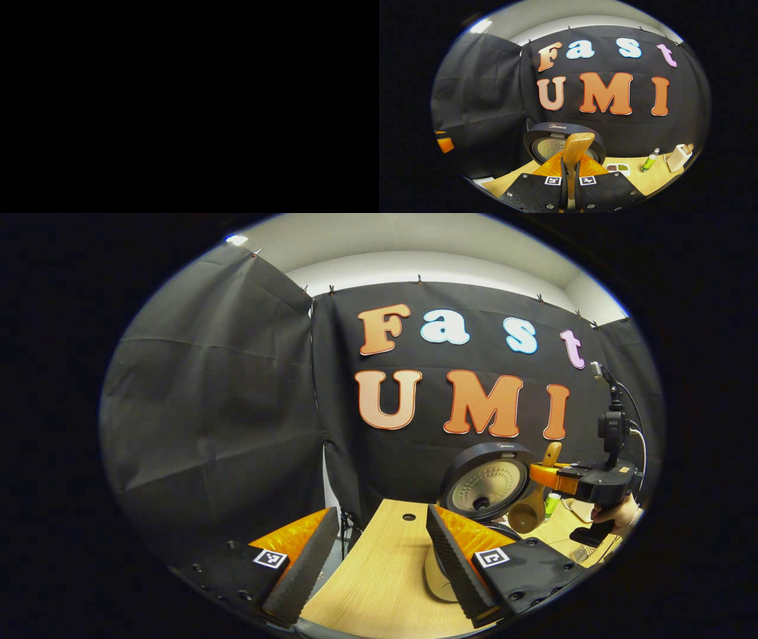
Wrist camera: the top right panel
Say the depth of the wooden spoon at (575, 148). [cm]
10.1cm

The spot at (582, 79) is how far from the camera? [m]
0.683m

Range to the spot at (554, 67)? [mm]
773mm

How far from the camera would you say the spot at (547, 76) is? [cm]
80.9cm

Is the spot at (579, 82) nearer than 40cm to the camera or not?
Nope

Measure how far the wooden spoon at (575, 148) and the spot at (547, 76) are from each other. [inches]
32.8in

